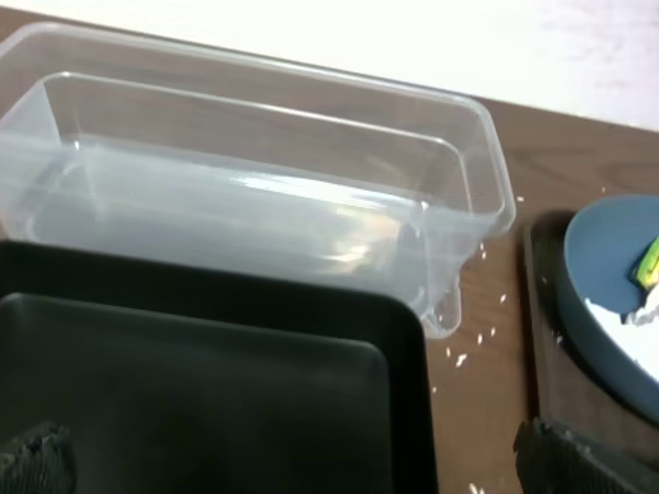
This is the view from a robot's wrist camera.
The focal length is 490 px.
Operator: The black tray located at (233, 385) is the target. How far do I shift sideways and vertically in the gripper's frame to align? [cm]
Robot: left by 3.4 / down by 11.2
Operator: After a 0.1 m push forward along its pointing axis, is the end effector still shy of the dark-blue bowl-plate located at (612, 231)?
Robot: yes
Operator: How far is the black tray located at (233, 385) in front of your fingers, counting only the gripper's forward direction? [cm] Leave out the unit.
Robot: 15.6
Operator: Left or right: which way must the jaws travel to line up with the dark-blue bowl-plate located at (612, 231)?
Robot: right
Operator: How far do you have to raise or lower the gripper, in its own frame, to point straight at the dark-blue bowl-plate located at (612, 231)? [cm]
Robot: down by 6.5
